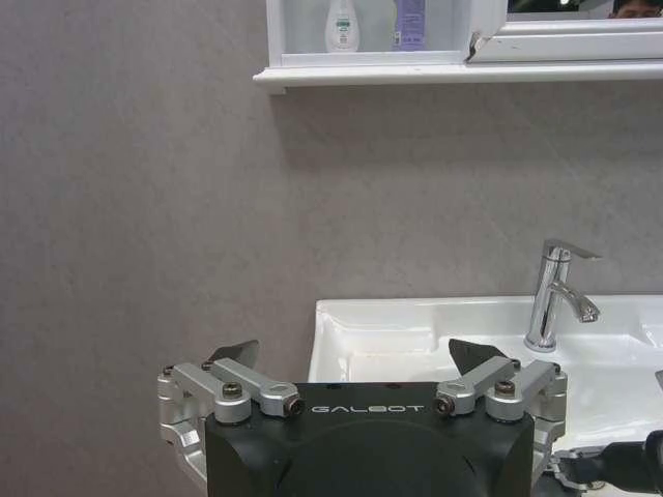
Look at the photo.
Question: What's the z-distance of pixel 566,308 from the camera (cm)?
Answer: 75.0

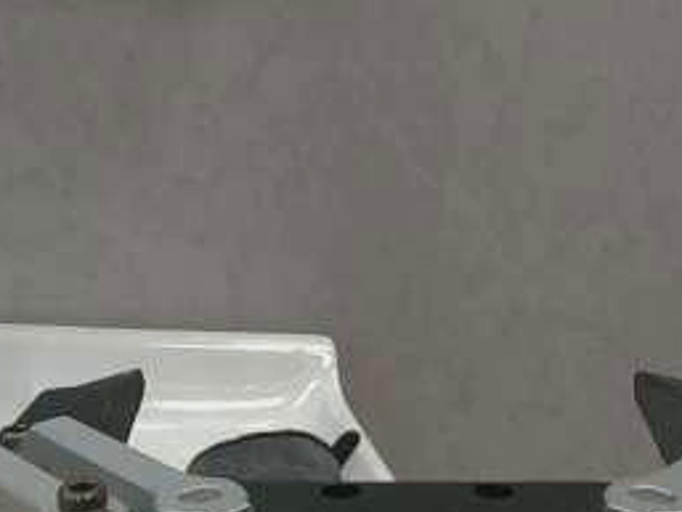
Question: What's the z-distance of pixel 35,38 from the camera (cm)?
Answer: 70.6

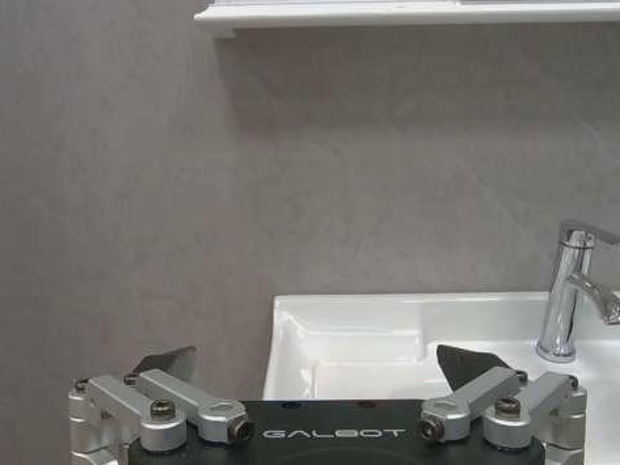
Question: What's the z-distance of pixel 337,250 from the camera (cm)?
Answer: 76.3

